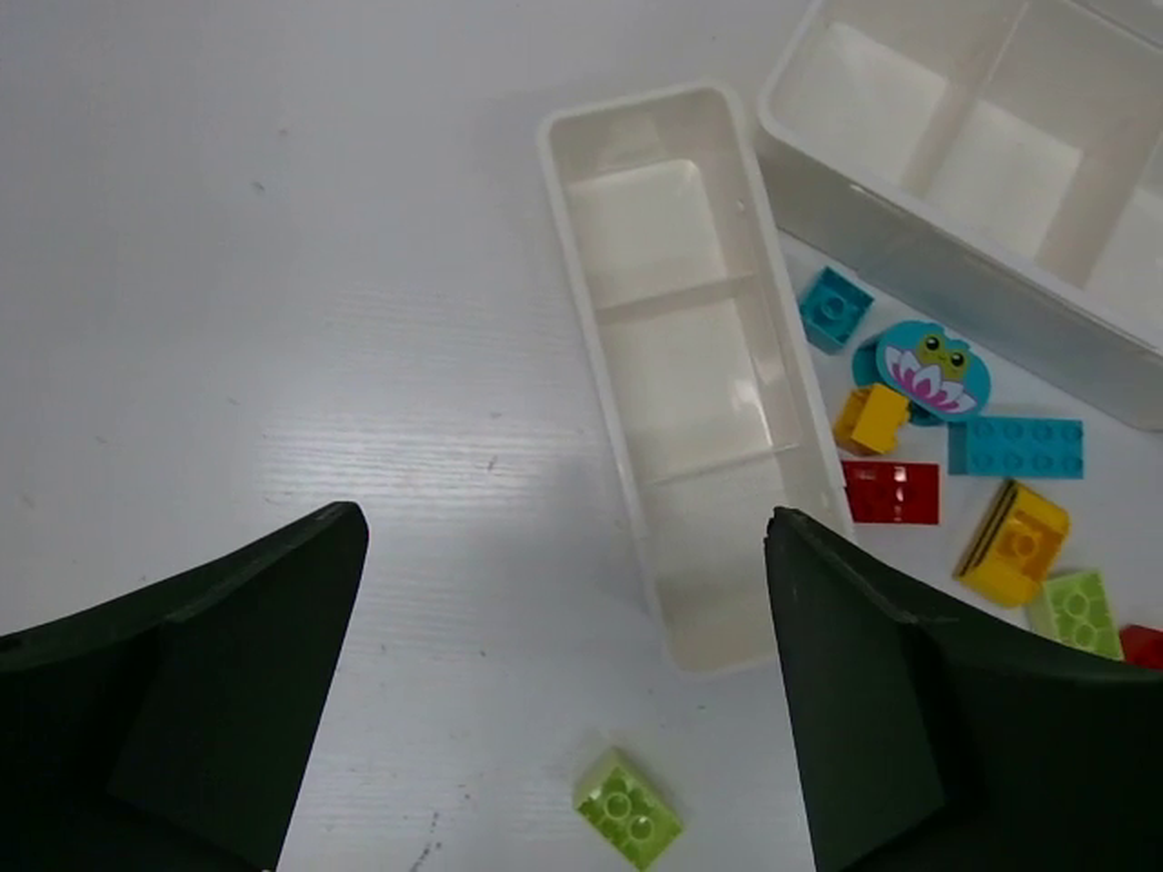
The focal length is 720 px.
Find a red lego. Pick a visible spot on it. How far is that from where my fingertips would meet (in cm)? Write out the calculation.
Where the fingertips would meet: at (552, 522), depth ≈ 14.9 cm
Red lego: at (891, 491), depth ≈ 36.3 cm
Ahead = object depth − fingertip depth = 36.3 − 14.9 = 21.4 cm
Right of the fingertips ≈ 16.4 cm
Down from the fingertips ≈ 0.8 cm
Total distance = √(ahead² + right² + down²) = √(21.4² + 16.4² + 0.8²) = 27.0 cm
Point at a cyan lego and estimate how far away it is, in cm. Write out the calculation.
Pixel: (987, 445)
Edge pixels: (948, 444), (1081, 449)
Span in the image = √((1081 − 948)² + (449 − 444)²) = 133 px
True span ≈ 6.7 cm
Distance = focal length × true span ÷ span in the image = 720 × 6.7 ÷ 133 = 36.3 cm
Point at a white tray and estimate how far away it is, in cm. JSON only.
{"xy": [684, 298], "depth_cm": 37.1}
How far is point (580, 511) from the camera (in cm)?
37.6
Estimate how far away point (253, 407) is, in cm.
37.3
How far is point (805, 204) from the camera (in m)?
0.344
